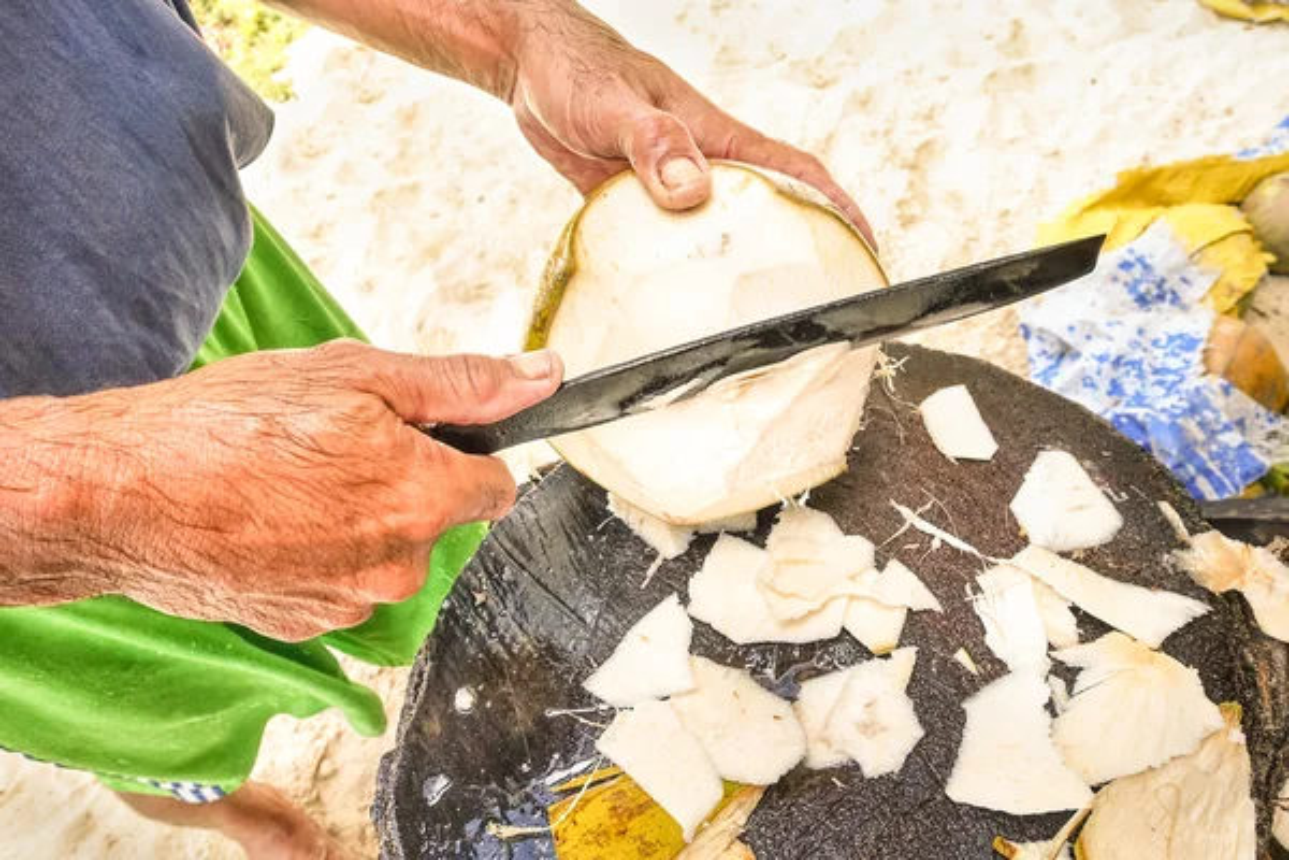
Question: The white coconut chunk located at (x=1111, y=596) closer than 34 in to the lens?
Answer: yep

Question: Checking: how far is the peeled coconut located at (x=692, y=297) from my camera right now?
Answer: roughly 19.6 in

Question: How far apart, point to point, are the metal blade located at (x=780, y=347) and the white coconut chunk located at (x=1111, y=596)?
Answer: roughly 7.0 in

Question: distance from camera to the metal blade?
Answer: roughly 18.2 in

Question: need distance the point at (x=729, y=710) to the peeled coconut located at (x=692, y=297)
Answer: roughly 7.0 in

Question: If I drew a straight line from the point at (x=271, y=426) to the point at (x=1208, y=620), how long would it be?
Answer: roughly 15.1 in

